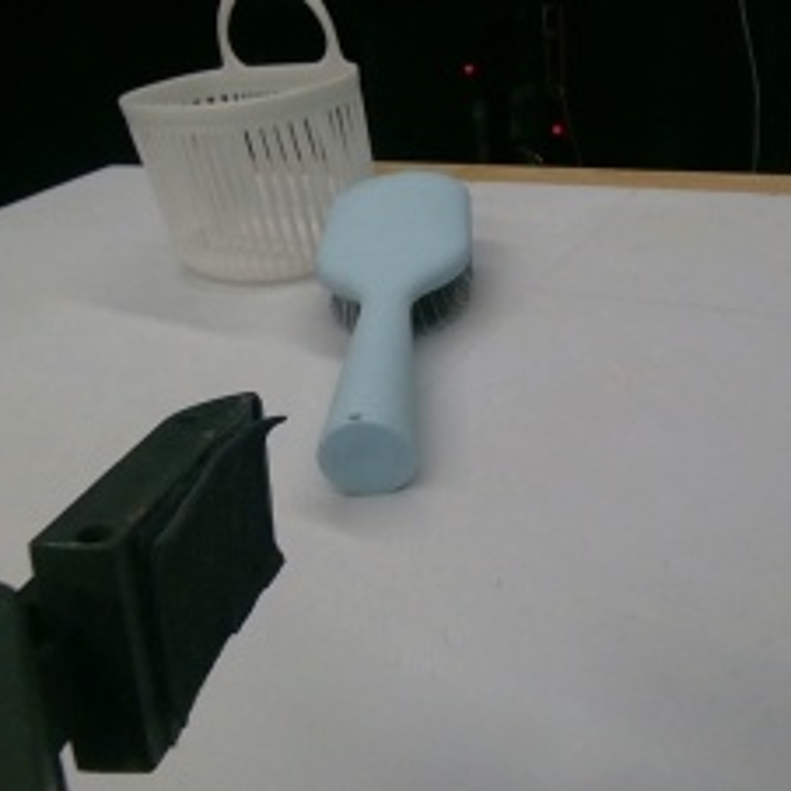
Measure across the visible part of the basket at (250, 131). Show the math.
True size ≈ 11.7 cm
Opposite edges: (152, 180), (362, 102)
Size in pixels = √((362 - 152)² + (180 - 102)²) = 224 px
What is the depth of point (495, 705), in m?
0.18
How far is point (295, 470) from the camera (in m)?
0.26
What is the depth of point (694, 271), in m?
0.36
